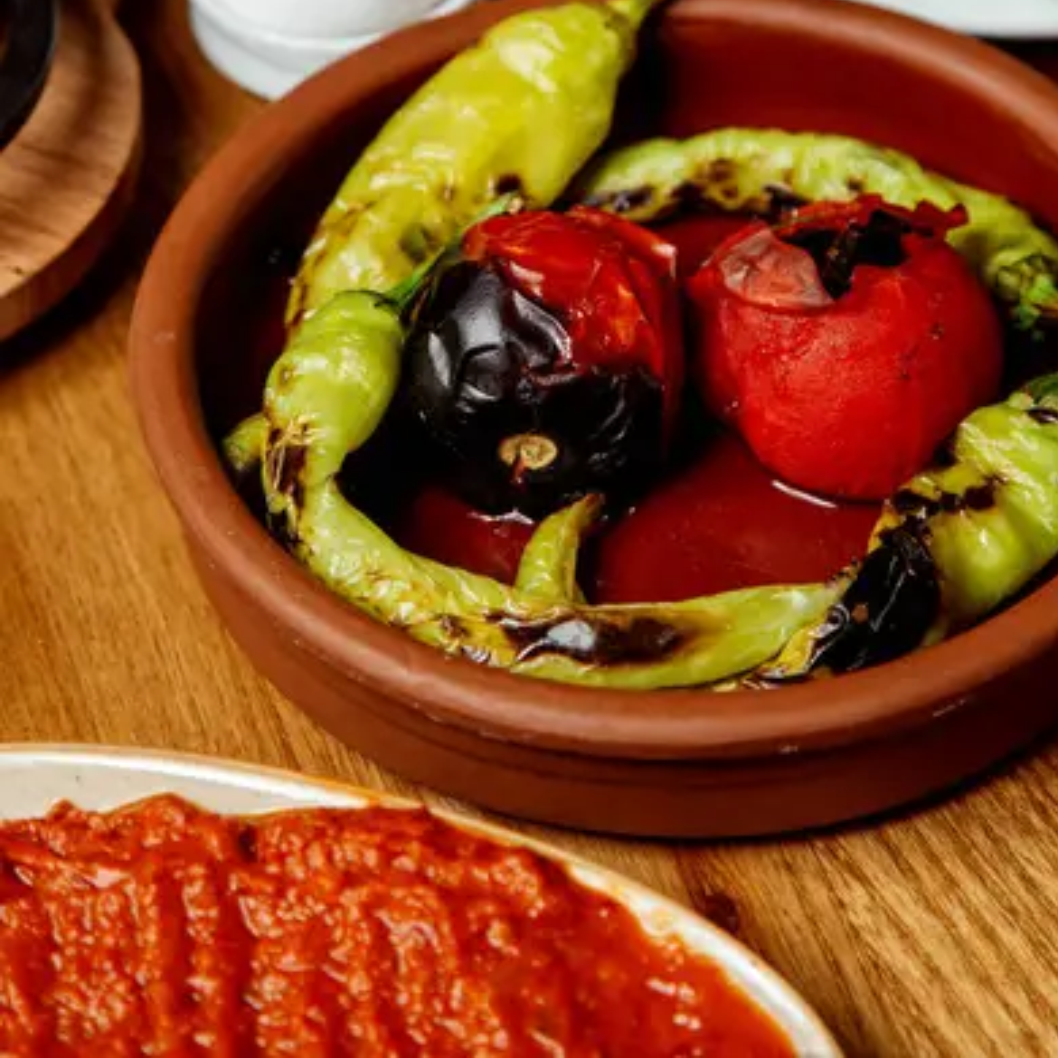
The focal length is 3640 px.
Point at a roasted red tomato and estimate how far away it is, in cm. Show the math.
Pixel: (845, 343)
Edges: (698, 343), (999, 343)
Apparent span = 999 - 698 = 301 px
Real span ~ 4.6 cm
Distance from the camera = focal length * real span / apparent span = 3640 * 4.6 / 301 = 55.6 cm
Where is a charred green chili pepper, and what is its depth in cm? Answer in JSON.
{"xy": [850, 177], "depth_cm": 59.2}
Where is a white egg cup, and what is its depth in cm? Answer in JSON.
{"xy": [291, 52], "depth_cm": 65.2}
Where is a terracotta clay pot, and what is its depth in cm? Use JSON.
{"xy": [676, 728], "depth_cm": 51.2}
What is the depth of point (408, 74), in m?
0.60
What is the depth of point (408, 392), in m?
0.56
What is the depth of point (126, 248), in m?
0.64
